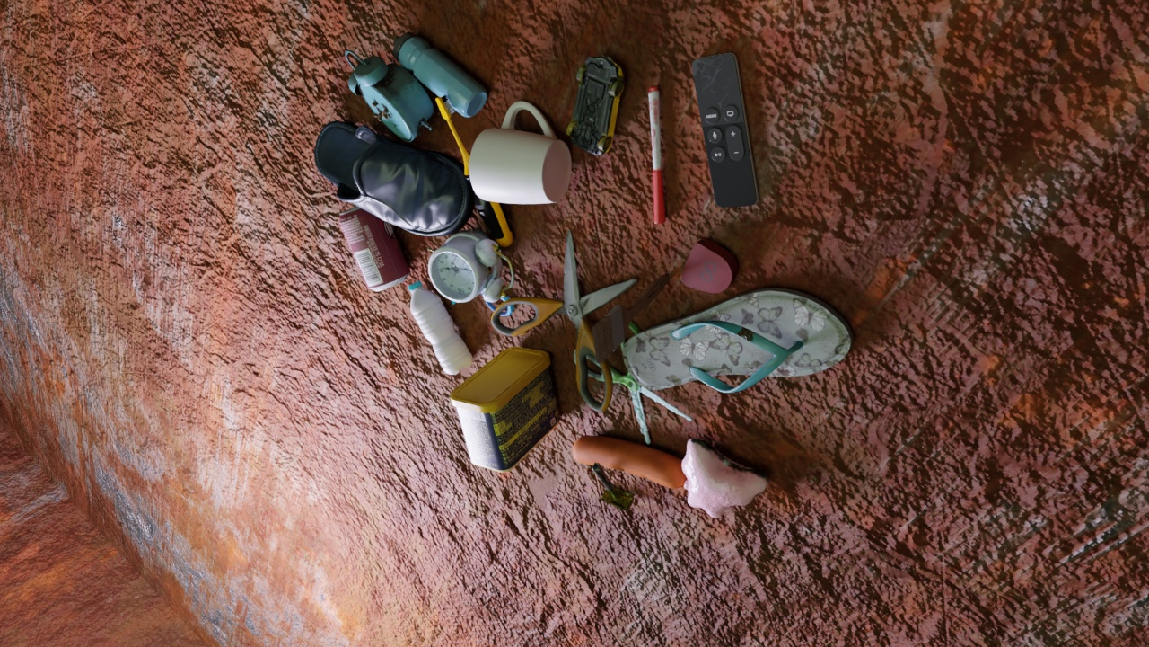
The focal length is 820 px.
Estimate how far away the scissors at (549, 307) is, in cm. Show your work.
Edge pixels: (493, 310), (609, 404)
Physical span across the view ≈ 18.1 cm
Apparent span = √((609 - 493)² + (404 - 310)²) = 149 px
Depth = focal length · physical span / apparent span = 820 · 18.1 / 149 = 99.6 cm
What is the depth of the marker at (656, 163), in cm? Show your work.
Edge pixels: (653, 86), (659, 224)
Physical span across the view ≈ 14.2 cm
Apparent span = √((659 - 653)² + (224 - 86)²) = 138 px
Depth = focal length · physical span / apparent span = 820 · 14.2 / 138 = 84.4 cm
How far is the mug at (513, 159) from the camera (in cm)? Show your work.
Edge pixels: (520, 101), (520, 205)
Physical span across the view ≈ 11.5 cm
Apparent span = 205 - 101 = 104 px
Depth = focal length · physical span / apparent span = 820 · 11.5 / 104 = 90.7 cm
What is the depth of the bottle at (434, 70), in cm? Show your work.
Edge pixels: (398, 37), (481, 109)
Physical span across the view ≈ 12.6 cm
Apparent span = √((481 - 398)² + (109 - 37)²) = 110 px
Depth = focal length · physical span / apparent span = 820 · 12.6 / 110 = 93.9 cm
